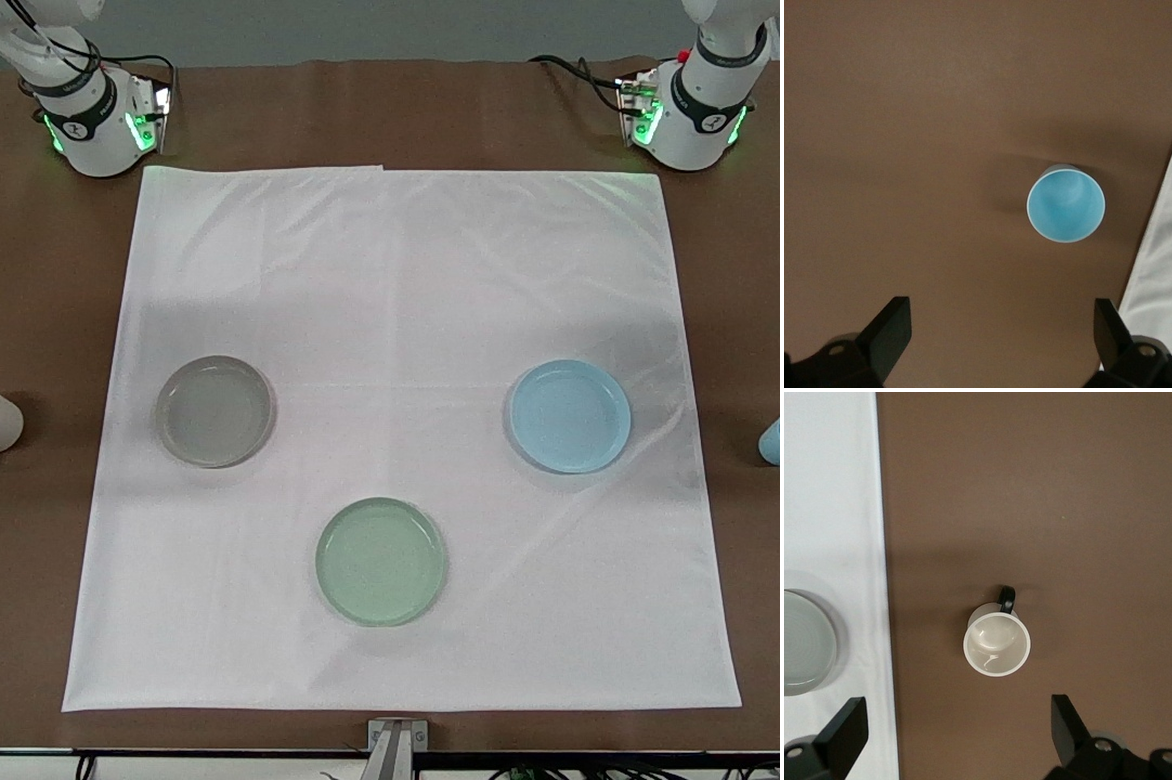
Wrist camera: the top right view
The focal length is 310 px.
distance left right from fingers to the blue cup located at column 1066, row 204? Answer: Right by 6.5 centimeters
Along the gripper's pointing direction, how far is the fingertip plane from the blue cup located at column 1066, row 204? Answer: 23.0 centimeters
